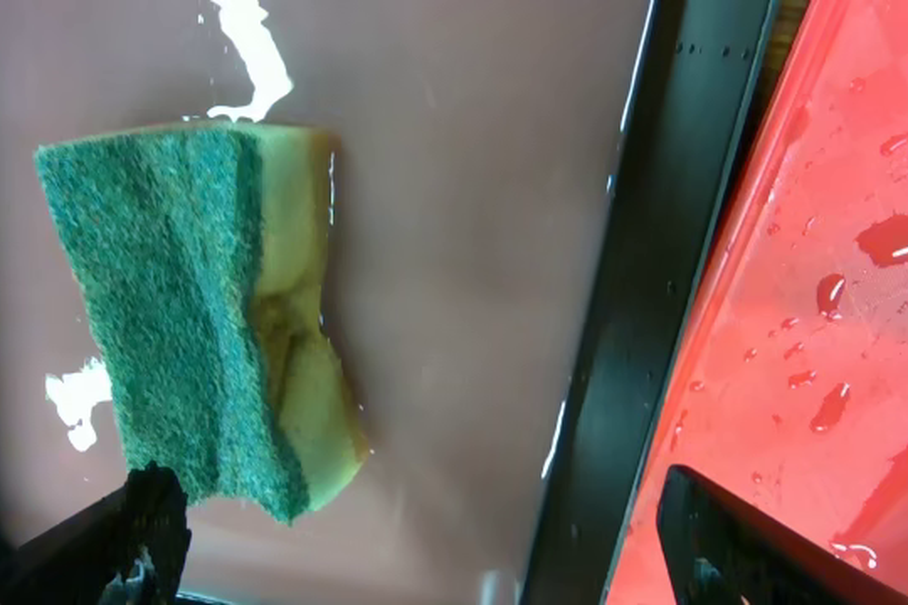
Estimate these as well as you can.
How far left or right, up or down, and forward or back must the fingertips move to reach the green-and-yellow sponge?
Answer: left 5.1 centimetres, up 1.6 centimetres and forward 4.1 centimetres
Check the distance from my fingertips to the maroon tray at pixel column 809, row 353.
Answer: about 11.1 centimetres
